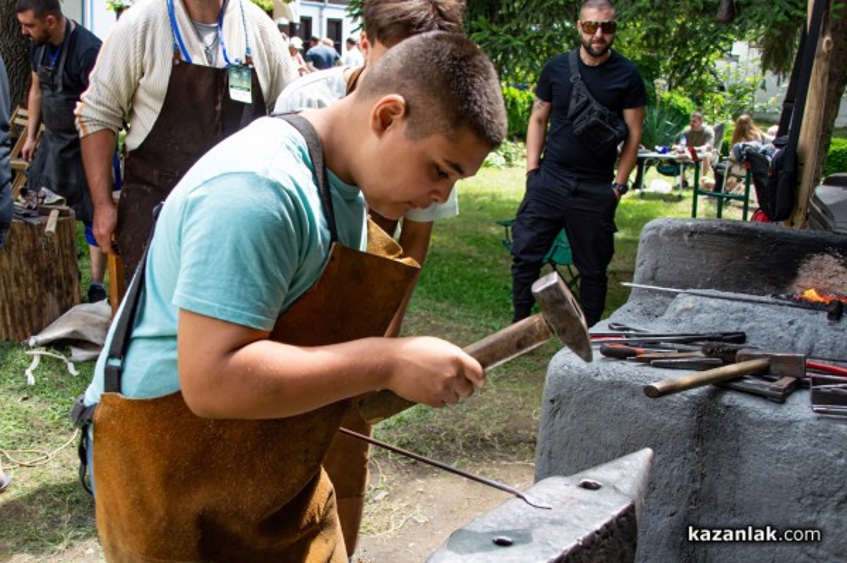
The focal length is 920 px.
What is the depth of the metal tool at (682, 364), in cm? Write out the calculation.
Opposite edges: (649, 363), (723, 363)
Physical span across the view ~ 22.0 cm
Apparent span = 723 - 649 = 74 px
Depth = focal length * physical span / apparent span = 920 * 22.0 / 74 = 273.5 cm
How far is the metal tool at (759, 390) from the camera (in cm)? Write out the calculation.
Opposite edges: (718, 386), (798, 386)
Physical span across the view ~ 22.4 cm
Apparent span = 798 - 718 = 80 px
Depth = focal length * physical span / apparent span = 920 * 22.4 / 80 = 257.6 cm
